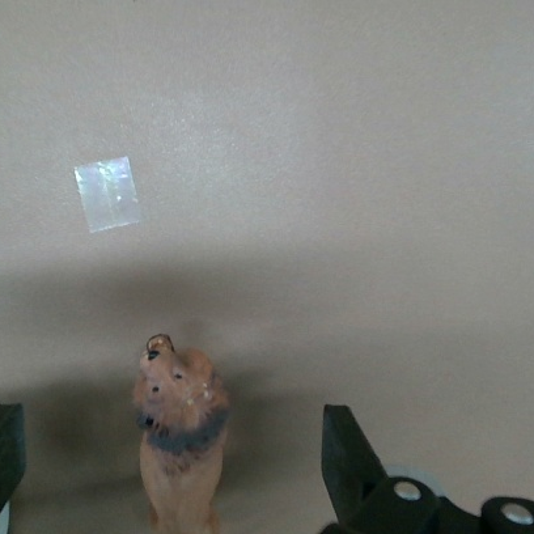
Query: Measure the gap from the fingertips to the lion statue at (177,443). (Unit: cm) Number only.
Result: 0.8
